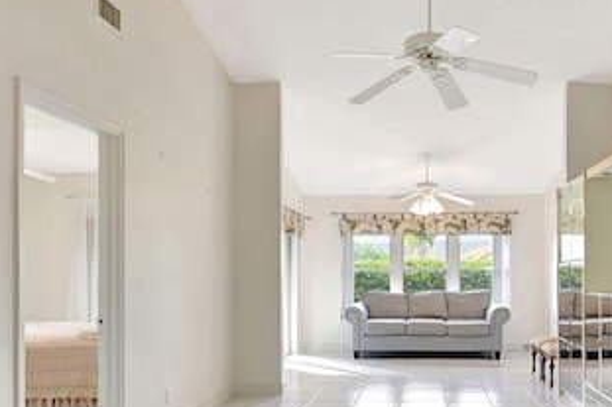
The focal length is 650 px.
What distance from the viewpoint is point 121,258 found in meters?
4.03

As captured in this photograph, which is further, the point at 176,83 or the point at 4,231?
the point at 176,83

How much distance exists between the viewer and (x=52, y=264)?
28.1 ft

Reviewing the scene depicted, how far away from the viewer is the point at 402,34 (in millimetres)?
5141

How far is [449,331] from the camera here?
27.2ft

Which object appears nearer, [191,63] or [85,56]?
[85,56]

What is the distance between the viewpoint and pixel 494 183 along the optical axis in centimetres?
908

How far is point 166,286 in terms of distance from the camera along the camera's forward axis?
4.63 metres

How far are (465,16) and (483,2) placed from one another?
0.20 metres

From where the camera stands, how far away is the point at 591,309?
4.45 meters

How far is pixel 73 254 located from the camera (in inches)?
334

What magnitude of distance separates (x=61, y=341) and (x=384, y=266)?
5635 mm

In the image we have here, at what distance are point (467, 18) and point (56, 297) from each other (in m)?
6.06

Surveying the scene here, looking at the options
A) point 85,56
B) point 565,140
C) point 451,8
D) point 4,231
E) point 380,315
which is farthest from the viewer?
point 380,315

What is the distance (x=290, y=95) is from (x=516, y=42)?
2.24 meters

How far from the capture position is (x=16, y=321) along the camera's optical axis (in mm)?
3088

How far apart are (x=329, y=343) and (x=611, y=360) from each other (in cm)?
607

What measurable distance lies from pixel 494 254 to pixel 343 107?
4.18 meters

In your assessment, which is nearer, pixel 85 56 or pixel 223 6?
pixel 85 56

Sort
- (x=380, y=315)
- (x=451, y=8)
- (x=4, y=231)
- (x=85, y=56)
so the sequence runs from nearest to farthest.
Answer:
(x=4, y=231)
(x=85, y=56)
(x=451, y=8)
(x=380, y=315)

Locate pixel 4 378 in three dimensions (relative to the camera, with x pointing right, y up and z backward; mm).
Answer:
(-1239, -751, -2983)

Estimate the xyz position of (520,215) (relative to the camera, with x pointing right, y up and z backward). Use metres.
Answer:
(3.18, -0.16, -9.35)

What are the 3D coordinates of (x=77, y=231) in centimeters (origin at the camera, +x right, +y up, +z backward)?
(-265, -37, -850)
